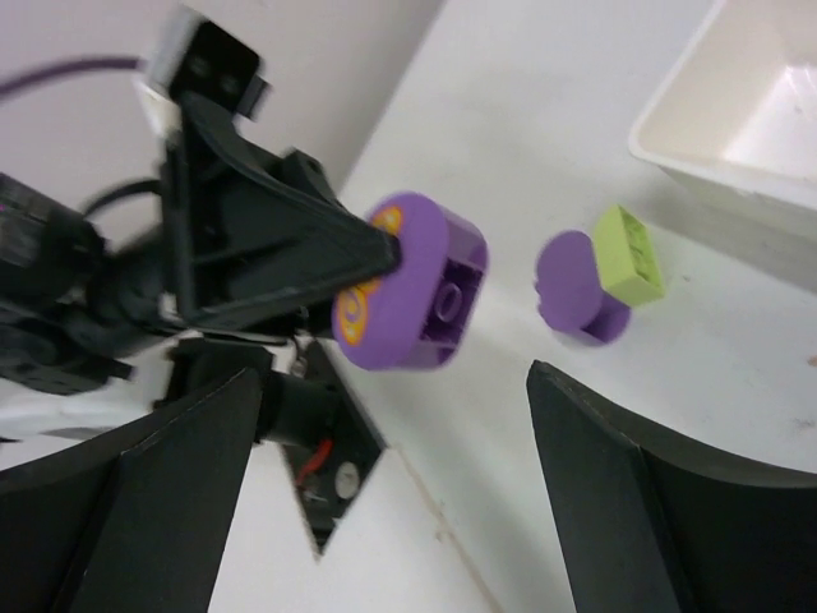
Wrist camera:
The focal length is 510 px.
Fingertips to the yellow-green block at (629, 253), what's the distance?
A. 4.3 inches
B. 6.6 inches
B
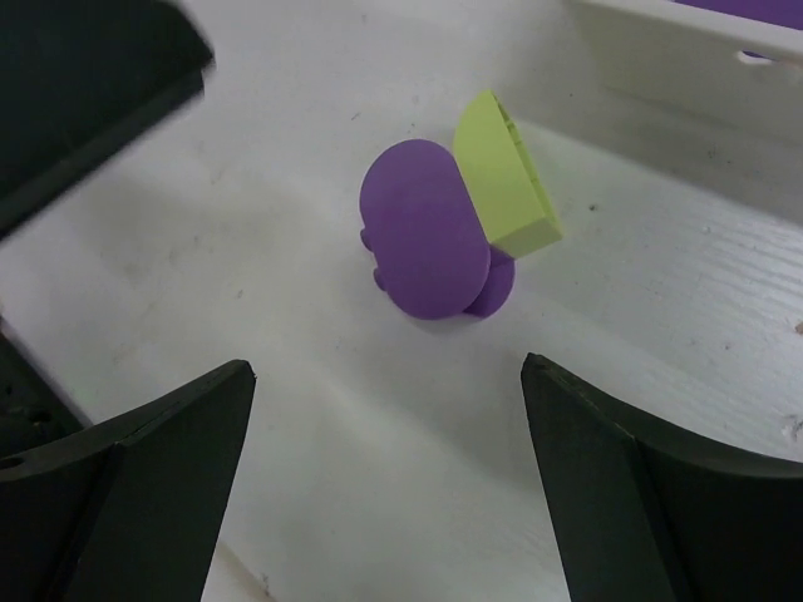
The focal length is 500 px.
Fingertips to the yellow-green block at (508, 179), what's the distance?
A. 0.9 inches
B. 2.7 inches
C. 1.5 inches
B
